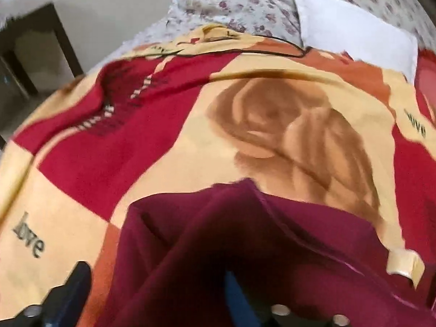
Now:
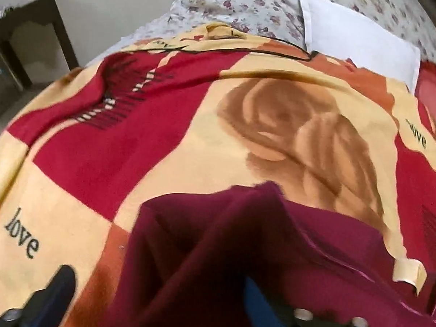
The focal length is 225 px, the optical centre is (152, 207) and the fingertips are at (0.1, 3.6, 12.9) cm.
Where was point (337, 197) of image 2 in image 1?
[327, 191]
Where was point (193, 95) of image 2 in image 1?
[186, 99]
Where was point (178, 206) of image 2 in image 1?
[163, 205]
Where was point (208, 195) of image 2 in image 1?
[191, 193]
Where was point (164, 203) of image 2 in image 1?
[150, 203]
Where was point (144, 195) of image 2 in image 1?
[136, 196]
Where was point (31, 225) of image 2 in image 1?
[37, 227]
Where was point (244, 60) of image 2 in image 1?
[236, 61]
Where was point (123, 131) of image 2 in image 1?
[122, 136]
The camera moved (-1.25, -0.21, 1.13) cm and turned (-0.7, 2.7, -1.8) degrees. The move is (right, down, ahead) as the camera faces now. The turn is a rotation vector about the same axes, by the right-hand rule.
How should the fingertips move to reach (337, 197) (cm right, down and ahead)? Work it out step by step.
Match in image 1: (327, 191)
Lens distortion: too large to triangulate
Depth by eye ≈ 13.2 cm
Right of the camera ≈ 14.5 cm
Down from the camera ≈ -0.8 cm
From the fingertips = (right, down, depth) − fingertips = (14.5, -0.8, 13.2) − (0.1, 3.6, 12.9) = (14.4, -4.4, 0.3) cm
Between the fingers? no
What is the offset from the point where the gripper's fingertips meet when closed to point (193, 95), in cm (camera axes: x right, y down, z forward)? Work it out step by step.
Match in image 1: (186, 99)
Lens distortion: too large to triangulate
Depth by eye ≈ 20.4 cm
Right of the camera ≈ 4.2 cm
Down from the camera ≈ -11.3 cm
From the fingertips = (right, down, depth) − fingertips = (4.2, -11.3, 20.4) − (0.1, 3.6, 12.9) = (4.1, -14.9, 7.5) cm
Between the fingers? no
